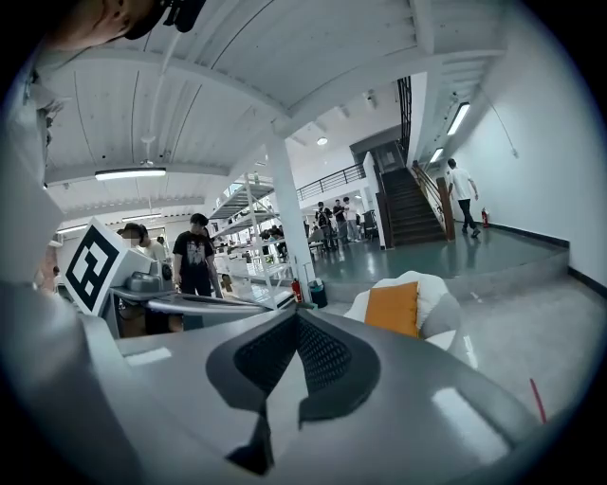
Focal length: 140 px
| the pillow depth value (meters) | 0.81 |
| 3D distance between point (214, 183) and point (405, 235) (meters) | 4.78 |
